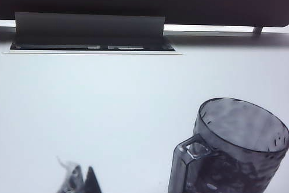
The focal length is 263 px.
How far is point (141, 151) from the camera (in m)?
0.324
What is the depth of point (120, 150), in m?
0.323
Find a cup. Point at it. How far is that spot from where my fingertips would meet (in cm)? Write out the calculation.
Where the fingertips would meet: at (82, 177), depth ≈ 9.5 cm
Cup: at (231, 156), depth ≈ 21.2 cm
Forward = object depth − fingertip depth = 21.2 − 9.5 = 11.7 cm
Right of the fingertips ≈ 10.8 cm
Down from the fingertips ≈ 3.0 cm
Total distance = √(forward² + right² + down²) = √(11.7² + 10.8² + 3.0²) = 16.2 cm
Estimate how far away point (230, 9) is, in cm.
70.2
